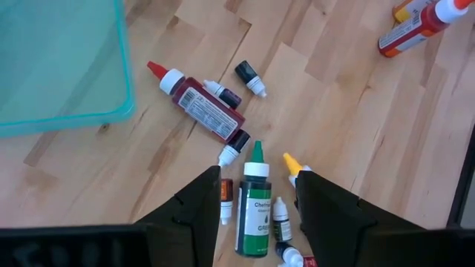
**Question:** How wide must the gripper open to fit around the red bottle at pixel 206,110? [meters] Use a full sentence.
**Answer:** A gripper closing on the red bottle at pixel 206,110 needs an opening of about 0.031 m.

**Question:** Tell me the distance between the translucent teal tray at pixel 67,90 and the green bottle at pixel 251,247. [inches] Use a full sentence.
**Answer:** The distance from the translucent teal tray at pixel 67,90 to the green bottle at pixel 251,247 is 10.0 in.

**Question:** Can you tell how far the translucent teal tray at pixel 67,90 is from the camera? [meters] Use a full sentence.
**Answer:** From where the picture was taken, the translucent teal tray at pixel 67,90 is about 0.255 m away.

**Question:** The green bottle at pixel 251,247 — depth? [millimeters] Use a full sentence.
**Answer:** Seen from the camera, the green bottle at pixel 251,247 lies at a depth of 240 mm.

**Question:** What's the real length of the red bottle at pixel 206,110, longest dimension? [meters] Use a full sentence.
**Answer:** Measured end to end, the red bottle at pixel 206,110 is approximately 0.121 m.

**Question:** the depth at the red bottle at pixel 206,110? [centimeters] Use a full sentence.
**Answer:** The estimated depth of the red bottle at pixel 206,110 from the camera is 24.9 cm.

